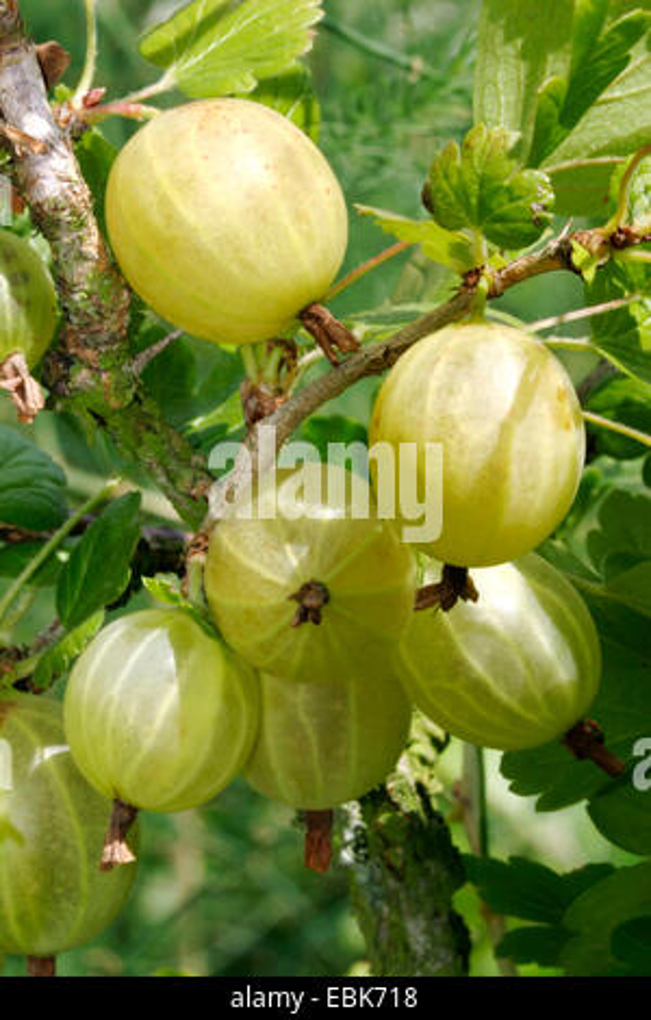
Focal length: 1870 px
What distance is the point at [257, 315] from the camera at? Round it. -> Approx. 17 cm.
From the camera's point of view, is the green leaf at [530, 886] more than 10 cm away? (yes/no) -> Yes.
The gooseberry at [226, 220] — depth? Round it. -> Approx. 16 cm.
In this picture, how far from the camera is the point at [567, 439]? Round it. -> Approx. 16 cm.
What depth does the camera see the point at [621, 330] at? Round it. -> Approx. 17 cm.
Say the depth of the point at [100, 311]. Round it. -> Approx. 18 cm.
